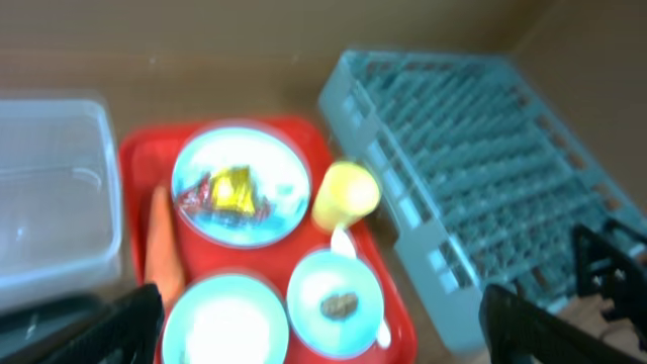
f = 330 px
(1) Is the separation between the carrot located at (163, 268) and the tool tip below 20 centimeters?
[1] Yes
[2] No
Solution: [2] No
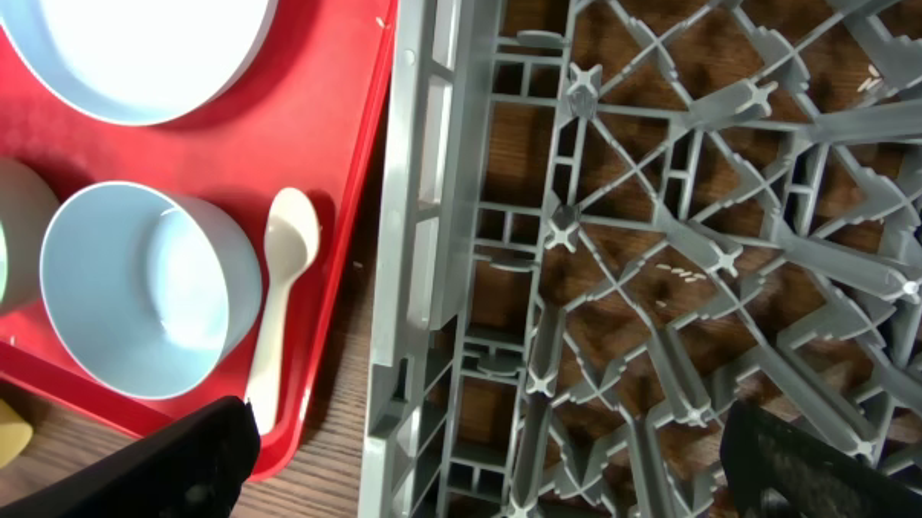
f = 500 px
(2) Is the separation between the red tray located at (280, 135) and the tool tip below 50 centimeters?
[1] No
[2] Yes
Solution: [2] Yes
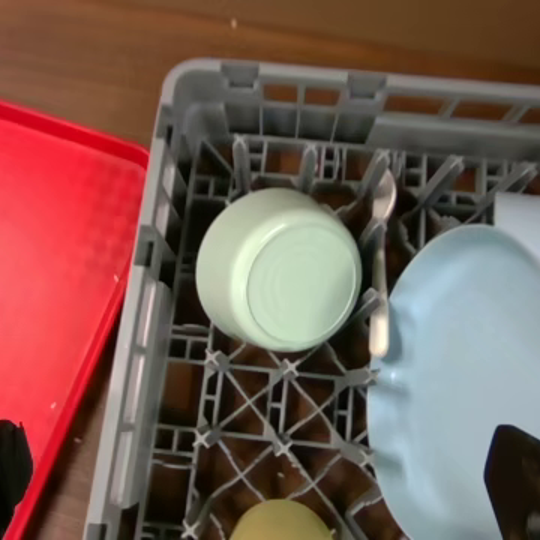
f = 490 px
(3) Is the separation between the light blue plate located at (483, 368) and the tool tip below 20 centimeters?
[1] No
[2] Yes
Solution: [1] No
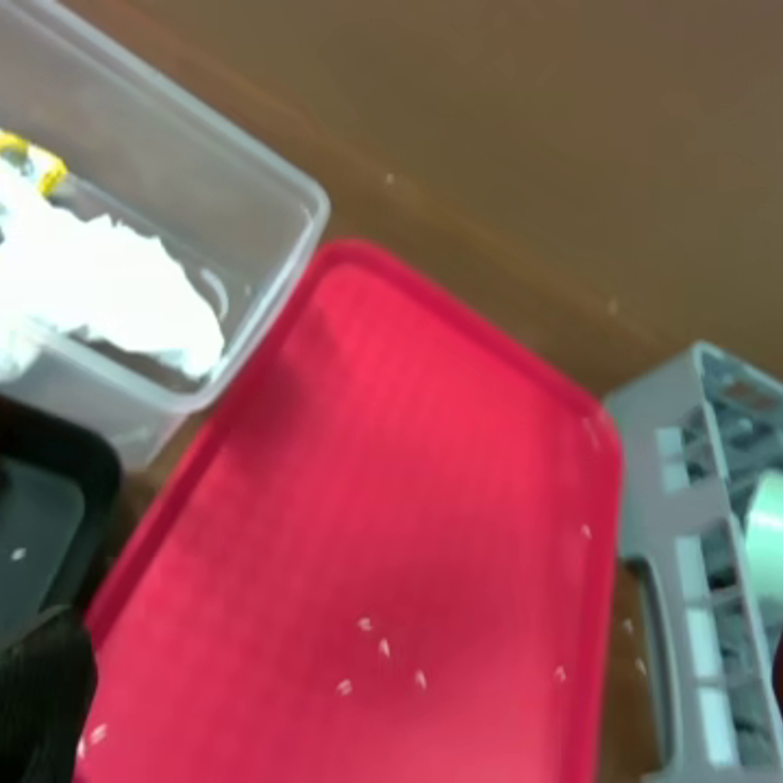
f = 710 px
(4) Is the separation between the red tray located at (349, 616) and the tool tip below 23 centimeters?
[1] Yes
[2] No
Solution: [2] No
